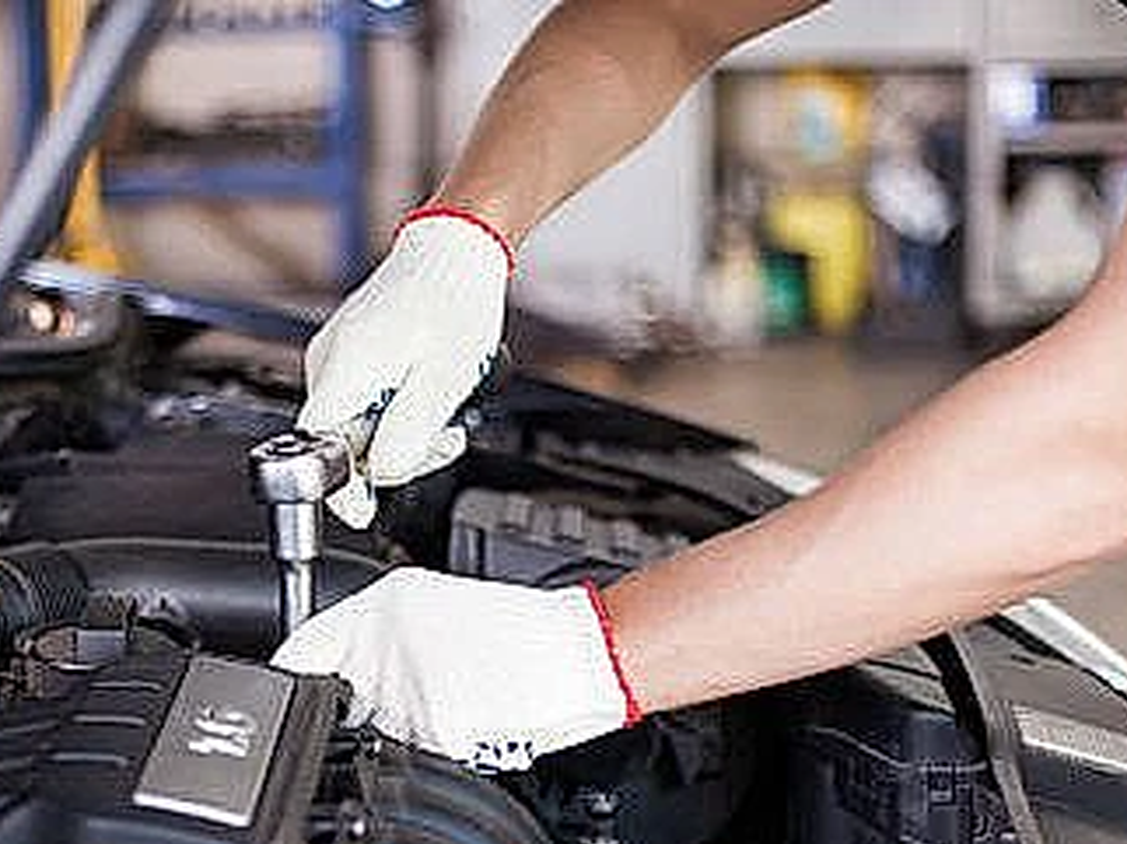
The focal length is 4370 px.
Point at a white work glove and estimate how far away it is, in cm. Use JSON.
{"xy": [470, 667], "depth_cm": 237.7}
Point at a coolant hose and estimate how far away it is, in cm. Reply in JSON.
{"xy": [106, 579], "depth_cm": 271.1}
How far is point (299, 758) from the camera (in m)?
2.159
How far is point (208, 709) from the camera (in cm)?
217.5
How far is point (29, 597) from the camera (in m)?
2.611
